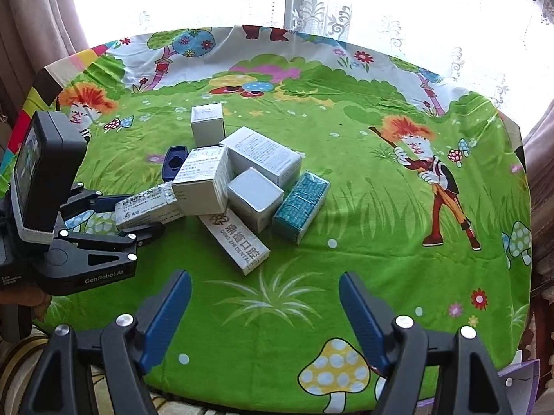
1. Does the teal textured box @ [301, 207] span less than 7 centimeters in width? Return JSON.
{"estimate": true}
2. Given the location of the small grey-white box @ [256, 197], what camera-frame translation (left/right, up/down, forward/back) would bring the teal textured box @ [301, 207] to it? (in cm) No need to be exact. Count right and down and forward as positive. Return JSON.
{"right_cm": -4, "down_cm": -1, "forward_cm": -1}
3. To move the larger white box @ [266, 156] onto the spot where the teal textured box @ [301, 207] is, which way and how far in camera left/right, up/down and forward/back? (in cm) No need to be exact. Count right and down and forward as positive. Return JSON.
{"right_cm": 3, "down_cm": 5, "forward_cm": -2}
